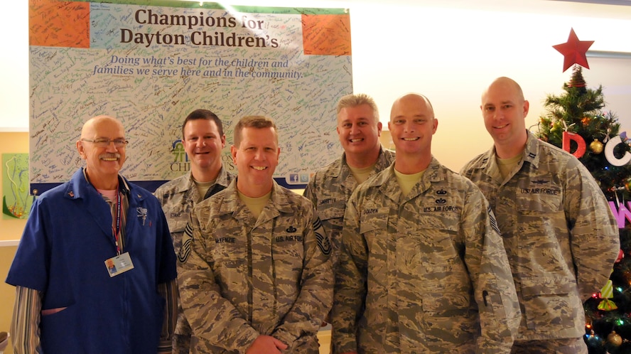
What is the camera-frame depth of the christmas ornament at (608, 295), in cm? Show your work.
Edge pixels: (607, 280), (613, 310)
Actual span across the view ≈ 24.3 cm
Span in the image = √((613 − 607)² + (310 − 280)²) = 31 px
Focal length ≈ 490 px
Depth = focal length × actual span / span in the image = 490 × 24.3 / 31 = 384.1 cm
